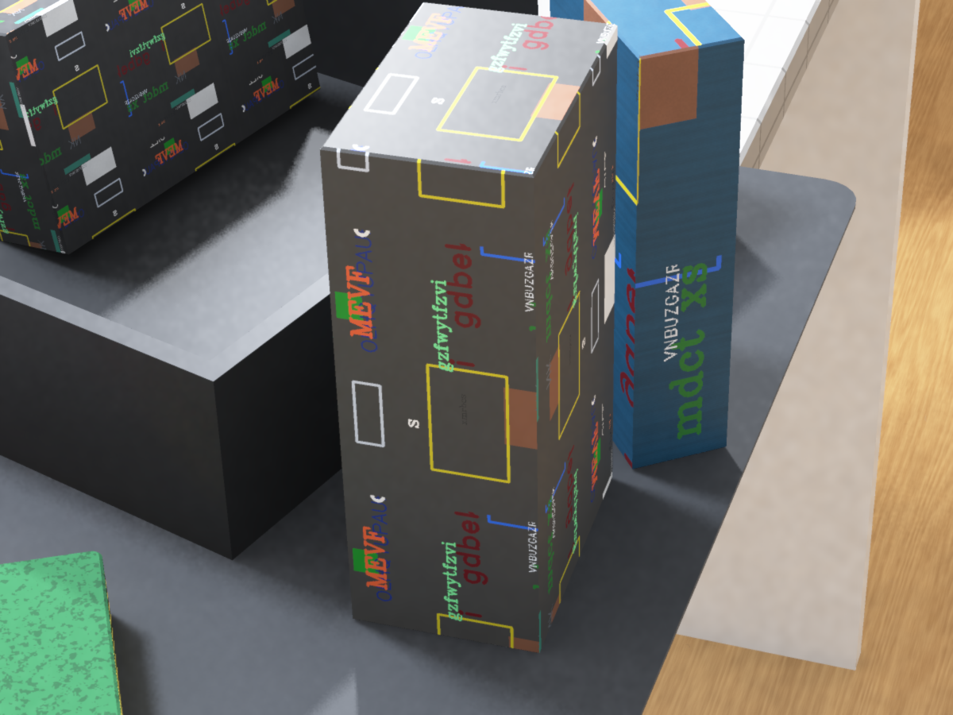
The vector from the point at (331, 445) to the box near (474, 318) has a length of 6.2 inches.
Seen from the camera, of the box near (474, 318) and the point at (913, 410) the further one is the point at (913, 410).
In camera coordinates, the point at (244, 674) has a depth of 30.2 inches.
From where the picture was taken, the point at (13, 460) is about 34.0 inches away.
The straight-line distance between the point at (13, 460) and the point at (913, 410) is 49.2 inches.
The range from the camera to the point at (331, 445) is 33.2 inches.
